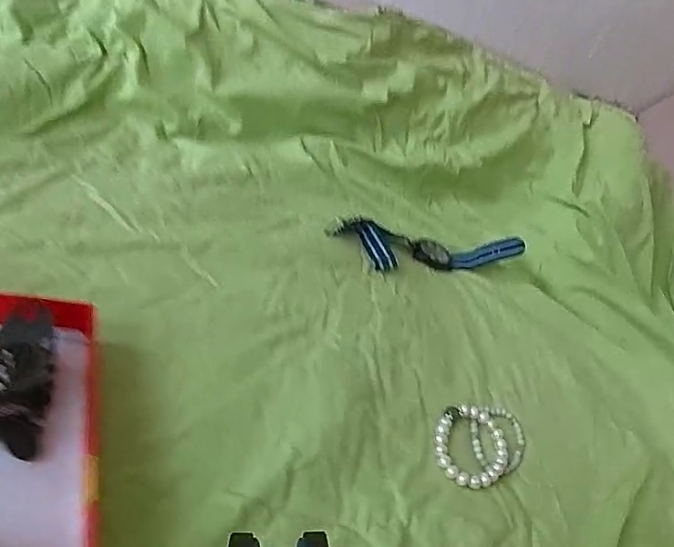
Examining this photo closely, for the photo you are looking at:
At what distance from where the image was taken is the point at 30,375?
0.846 feet

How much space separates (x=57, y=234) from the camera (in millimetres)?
396

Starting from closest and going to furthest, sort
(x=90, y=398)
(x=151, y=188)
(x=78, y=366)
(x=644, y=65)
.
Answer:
1. (x=90, y=398)
2. (x=78, y=366)
3. (x=151, y=188)
4. (x=644, y=65)

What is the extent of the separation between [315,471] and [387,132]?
427mm

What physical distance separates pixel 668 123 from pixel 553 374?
0.684 m

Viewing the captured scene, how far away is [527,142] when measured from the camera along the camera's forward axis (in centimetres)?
67.2

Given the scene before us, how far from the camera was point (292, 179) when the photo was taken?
57.1cm

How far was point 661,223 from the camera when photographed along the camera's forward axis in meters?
0.720

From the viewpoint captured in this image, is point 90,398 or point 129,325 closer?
point 90,398

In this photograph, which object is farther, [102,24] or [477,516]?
[102,24]

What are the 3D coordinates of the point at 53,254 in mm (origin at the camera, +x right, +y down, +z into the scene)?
(-206, -22, 377)

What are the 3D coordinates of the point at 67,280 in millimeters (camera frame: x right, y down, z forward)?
(-187, -2, 362)

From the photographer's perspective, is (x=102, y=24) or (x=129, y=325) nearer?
(x=129, y=325)

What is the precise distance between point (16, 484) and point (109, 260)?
0.202 meters

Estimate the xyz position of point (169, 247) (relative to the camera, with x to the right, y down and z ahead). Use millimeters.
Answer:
(-129, -23, 426)

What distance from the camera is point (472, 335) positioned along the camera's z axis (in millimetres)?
498

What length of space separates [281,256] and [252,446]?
0.195m

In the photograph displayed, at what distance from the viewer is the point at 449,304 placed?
1.714 feet

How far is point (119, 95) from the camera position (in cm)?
55.7

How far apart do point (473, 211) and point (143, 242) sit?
39.4cm

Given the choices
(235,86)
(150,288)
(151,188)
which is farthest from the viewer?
(235,86)

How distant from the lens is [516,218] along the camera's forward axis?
66.1 cm

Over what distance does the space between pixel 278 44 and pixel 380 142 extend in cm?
15.9
